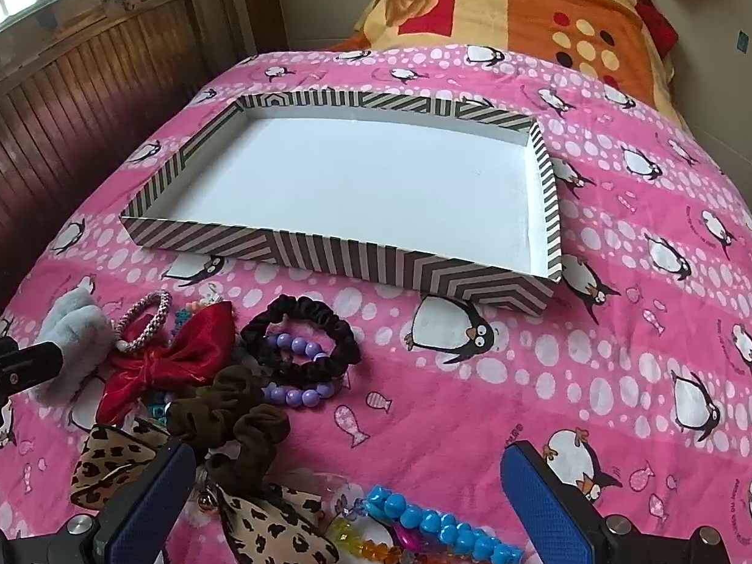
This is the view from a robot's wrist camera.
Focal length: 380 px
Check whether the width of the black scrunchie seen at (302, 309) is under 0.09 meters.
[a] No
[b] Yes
b
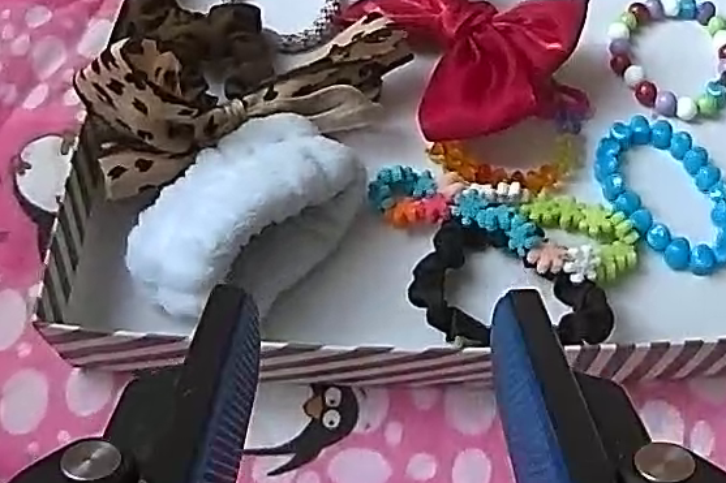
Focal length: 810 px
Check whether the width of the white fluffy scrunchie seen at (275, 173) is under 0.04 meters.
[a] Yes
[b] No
b
